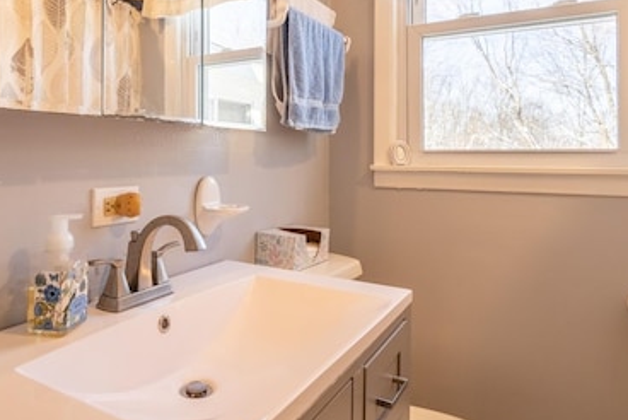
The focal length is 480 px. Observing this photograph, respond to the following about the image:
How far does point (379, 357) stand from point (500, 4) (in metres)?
1.30

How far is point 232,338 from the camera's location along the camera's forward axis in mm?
1030

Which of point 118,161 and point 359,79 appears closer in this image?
point 118,161

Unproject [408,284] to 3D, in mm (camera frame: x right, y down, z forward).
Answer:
(321, 258, 1823)

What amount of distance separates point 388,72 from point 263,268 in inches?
37.4

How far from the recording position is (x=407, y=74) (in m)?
1.79

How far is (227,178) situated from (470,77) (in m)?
0.96

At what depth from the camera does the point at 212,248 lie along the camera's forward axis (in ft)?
4.17

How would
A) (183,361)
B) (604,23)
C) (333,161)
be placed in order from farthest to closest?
(333,161) → (604,23) → (183,361)

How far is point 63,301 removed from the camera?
722 mm

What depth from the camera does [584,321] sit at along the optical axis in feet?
5.35

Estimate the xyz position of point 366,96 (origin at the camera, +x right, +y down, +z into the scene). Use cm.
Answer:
(18, -43, 183)

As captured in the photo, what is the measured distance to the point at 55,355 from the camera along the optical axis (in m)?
0.67

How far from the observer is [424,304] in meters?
1.81

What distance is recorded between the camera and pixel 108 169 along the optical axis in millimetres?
913

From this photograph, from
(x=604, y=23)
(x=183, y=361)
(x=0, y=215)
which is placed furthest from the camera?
(x=604, y=23)

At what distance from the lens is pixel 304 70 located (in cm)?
143

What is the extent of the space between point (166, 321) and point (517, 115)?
1.35 meters

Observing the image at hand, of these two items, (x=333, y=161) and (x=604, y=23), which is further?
(x=333, y=161)

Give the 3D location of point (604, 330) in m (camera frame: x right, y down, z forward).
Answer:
(0.84, 0.35, 1.61)

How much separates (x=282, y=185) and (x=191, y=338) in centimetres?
74

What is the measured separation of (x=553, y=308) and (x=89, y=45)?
5.05 feet
